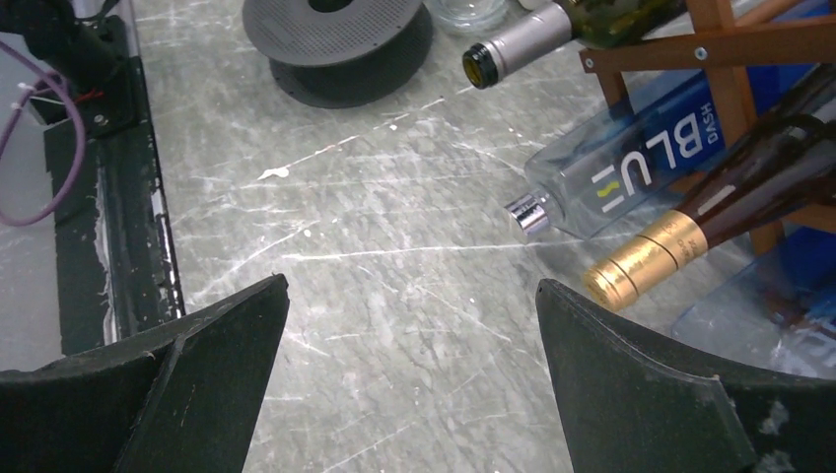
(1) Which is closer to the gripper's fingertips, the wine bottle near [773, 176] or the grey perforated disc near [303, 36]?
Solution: wine bottle
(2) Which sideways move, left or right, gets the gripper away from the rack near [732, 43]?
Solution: left
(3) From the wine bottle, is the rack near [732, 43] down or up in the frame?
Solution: up
